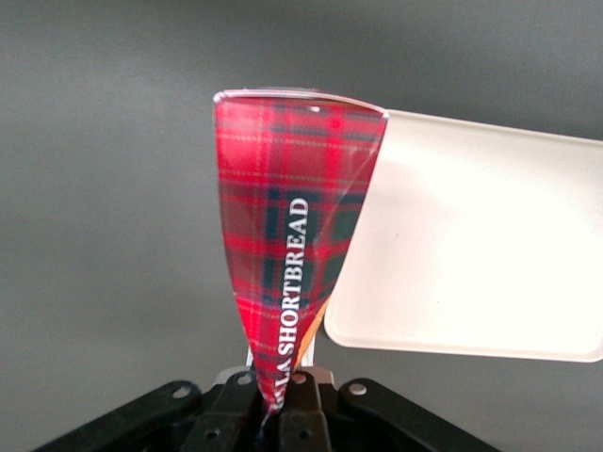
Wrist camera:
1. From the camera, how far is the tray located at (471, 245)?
417 millimetres
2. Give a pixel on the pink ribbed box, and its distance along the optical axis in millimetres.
Not in frame
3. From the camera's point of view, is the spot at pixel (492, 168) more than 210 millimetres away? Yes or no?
Yes
